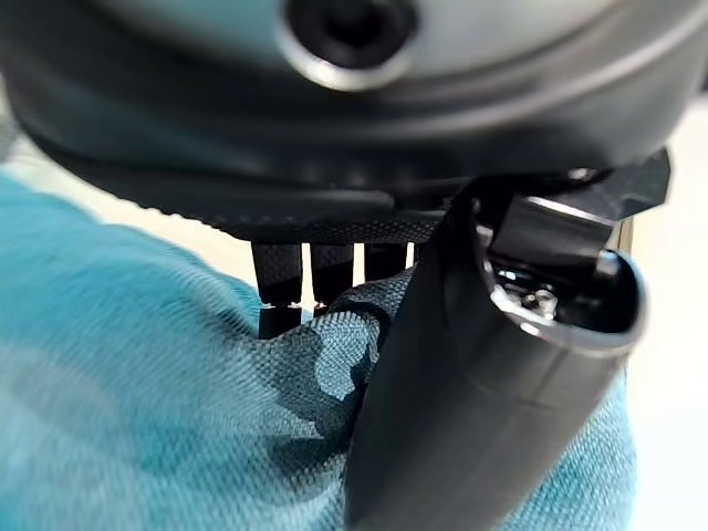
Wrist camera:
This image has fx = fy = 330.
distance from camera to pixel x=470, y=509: 80 millimetres
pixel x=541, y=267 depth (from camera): 65 millimetres
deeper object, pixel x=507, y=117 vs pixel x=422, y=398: pixel x=422, y=398
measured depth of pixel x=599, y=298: 64 millimetres
